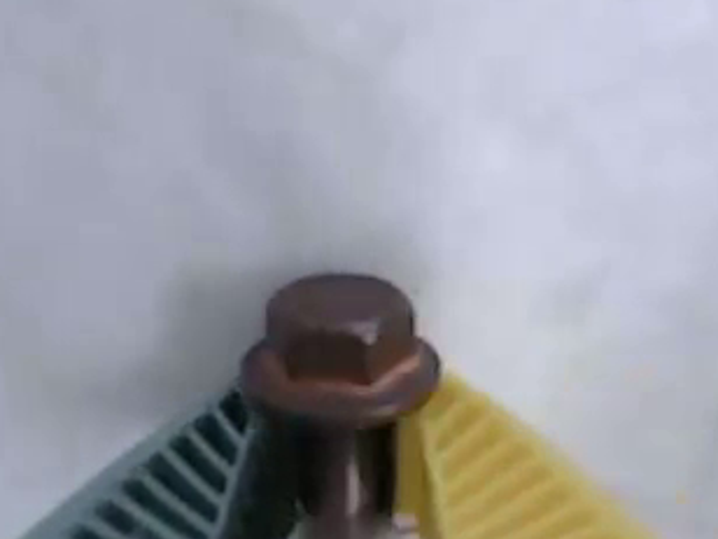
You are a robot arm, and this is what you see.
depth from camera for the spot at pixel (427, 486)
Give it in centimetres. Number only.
10.8
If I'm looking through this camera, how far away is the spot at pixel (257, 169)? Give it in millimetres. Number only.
124
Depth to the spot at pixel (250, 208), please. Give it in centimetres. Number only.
12.6
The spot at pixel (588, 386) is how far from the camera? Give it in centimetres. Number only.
13.6
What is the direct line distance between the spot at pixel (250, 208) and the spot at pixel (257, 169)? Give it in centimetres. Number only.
0.5
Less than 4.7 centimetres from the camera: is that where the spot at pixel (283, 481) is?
no
